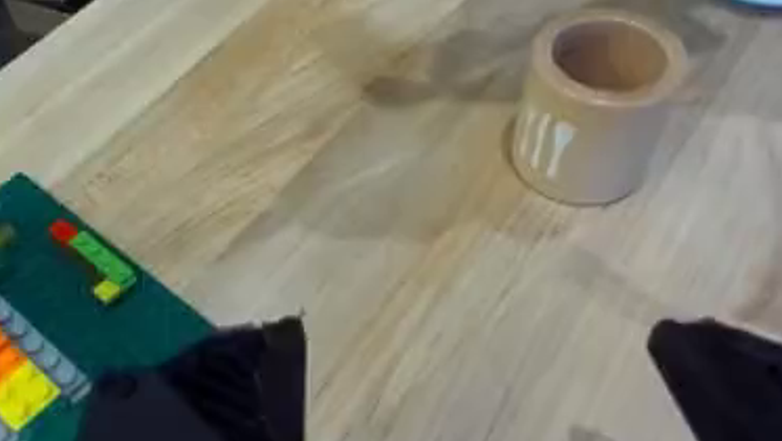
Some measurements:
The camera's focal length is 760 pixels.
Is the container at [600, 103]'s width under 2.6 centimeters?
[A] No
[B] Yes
A
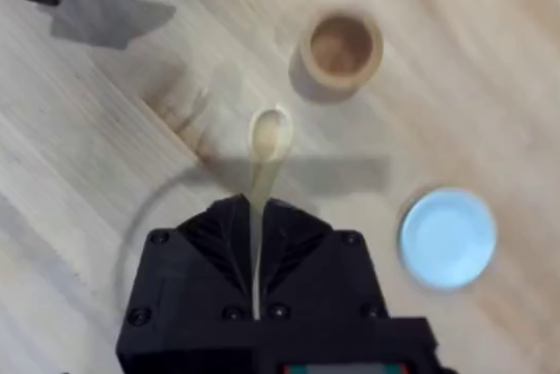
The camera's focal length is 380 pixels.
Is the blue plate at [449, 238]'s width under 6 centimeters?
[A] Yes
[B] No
B
